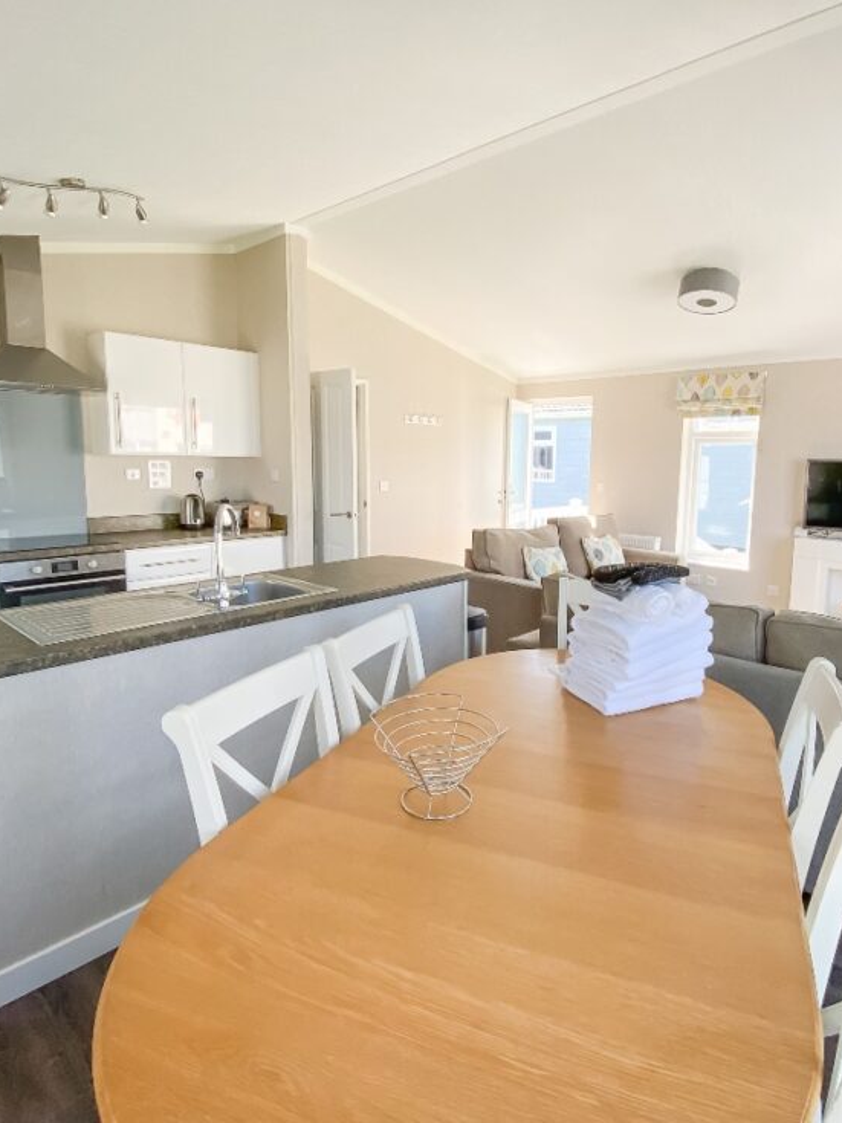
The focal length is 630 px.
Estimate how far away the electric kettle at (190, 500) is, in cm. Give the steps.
Edge pixels: (196, 470), (199, 530)
Physical span ≈ 37.0 cm
Span in the image = √((199 − 196)² + (530 − 470)²) = 60 px
Distance = focal length × physical span / span in the image = 630 × 37.0 / 60 = 388.5 cm
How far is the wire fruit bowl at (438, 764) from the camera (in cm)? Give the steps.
Edge pixels: (374, 734), (502, 734)
Physical span ≈ 22.8 cm
Span in the image = 502 − 374 = 128 px
Distance = focal length × physical span / span in the image = 630 × 22.8 / 128 = 112.2 cm
